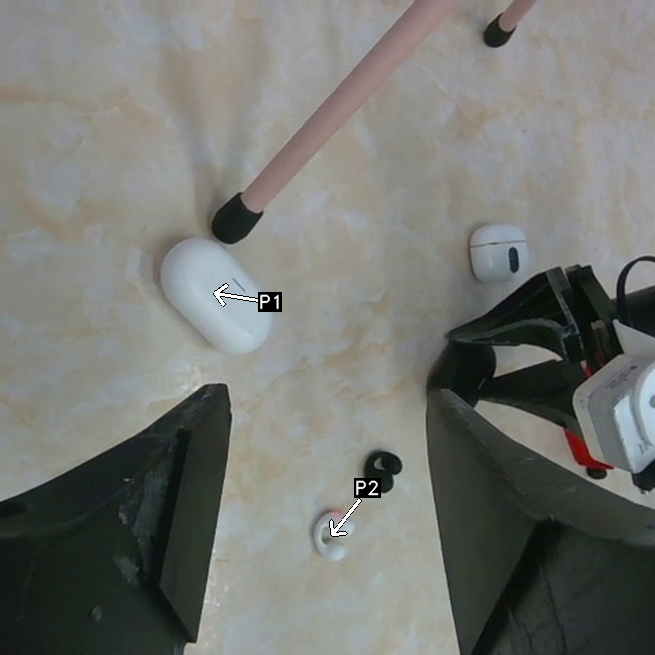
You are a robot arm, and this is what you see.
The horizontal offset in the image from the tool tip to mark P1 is 5 centimetres left.
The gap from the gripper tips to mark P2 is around 22 centimetres.
